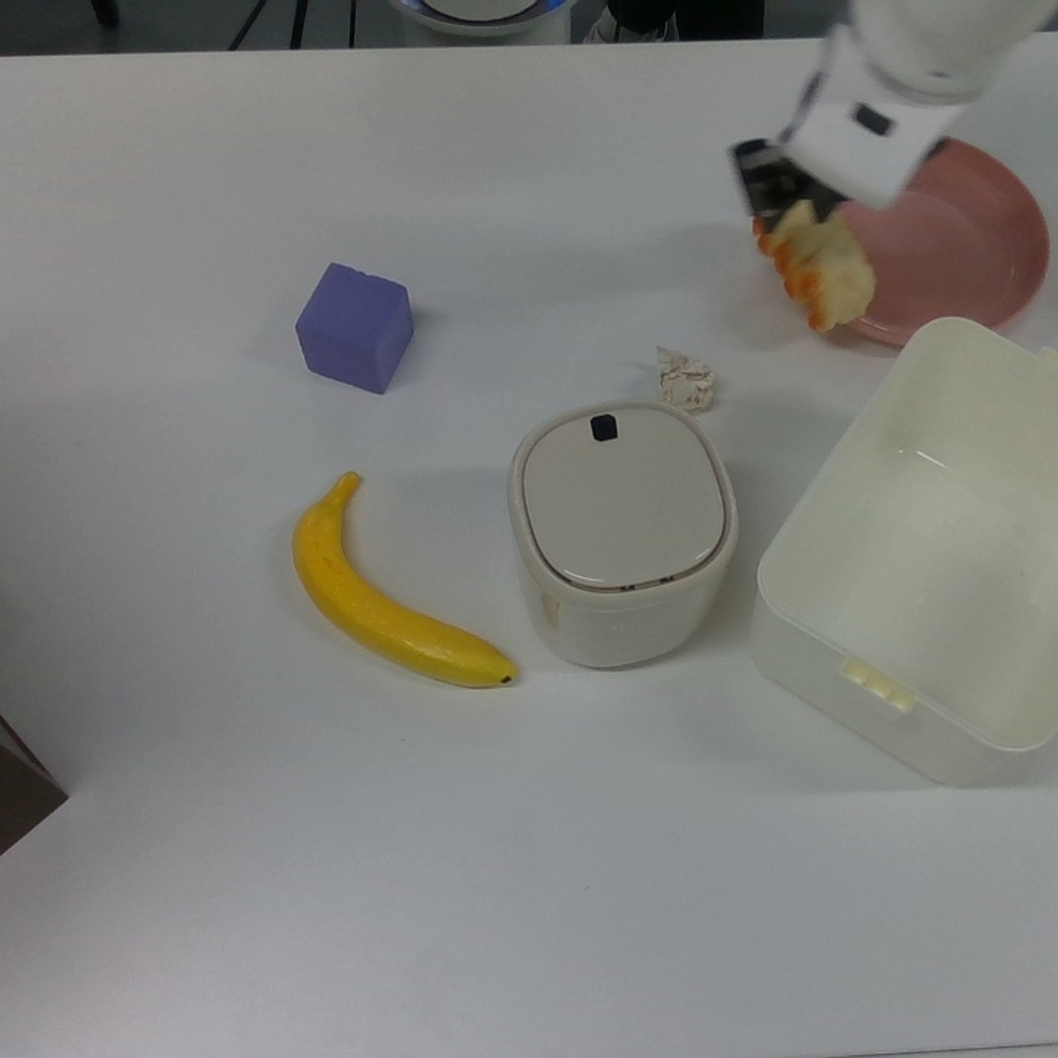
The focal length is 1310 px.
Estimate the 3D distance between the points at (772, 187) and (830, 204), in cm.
5.6
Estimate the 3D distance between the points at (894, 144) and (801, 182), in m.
0.142
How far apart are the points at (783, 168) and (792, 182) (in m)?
0.013
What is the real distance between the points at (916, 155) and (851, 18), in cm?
7.7
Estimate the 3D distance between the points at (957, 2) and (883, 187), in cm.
10.1
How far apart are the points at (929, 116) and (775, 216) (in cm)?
19.4
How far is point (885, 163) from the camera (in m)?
0.672
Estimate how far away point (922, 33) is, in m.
0.633
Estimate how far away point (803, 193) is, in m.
0.814
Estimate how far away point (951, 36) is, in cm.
62.0
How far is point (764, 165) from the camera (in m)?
0.790
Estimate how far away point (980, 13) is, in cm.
60.0
